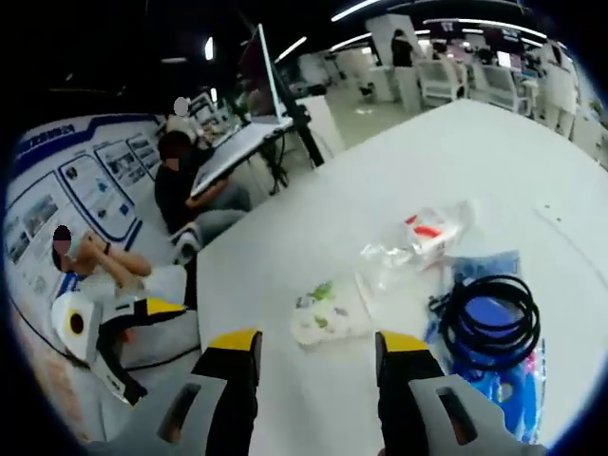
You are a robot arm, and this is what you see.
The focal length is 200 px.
Query: Give me the difference in range between the tilted monitor located at (271, 81) and the tissue pack located at (323, 313), the first being farther. Tell me briefly.
Result: The tilted monitor located at (271, 81) is farther by 12.1cm.
Query: Quick one: depth of the seated person located at (185, 185)? Tell me briefly.
Result: 107.1cm or so.
Query: Distance of the spot at pixel (343, 213) from the lens? Tell me briefly.
Result: That's 34.3cm.
Query: How far away from the viewer does the spot at pixel (401, 332) sit? Tell me briefly.
Result: Maybe 18.4cm.
Query: Identify whichever of the spot at pixel (288, 66) and the spot at pixel (405, 120) lies farther from the camera. Tell me briefly.
Result: The spot at pixel (288, 66), I'd say.
Query: Is the spot at pixel (237, 199) or the spot at pixel (449, 272) the nearer one? Tell me briefly.
Result: The nearer one is the spot at pixel (449, 272).
Query: what is distance between the tissue pack located at (323, 313) and the seated person located at (185, 185)
Tell me briefly.
Result: They're about 129.3cm apart.
Query: The spot at pixel (356, 121) — depth? Tell me briefly.
Result: That's 286.2cm.
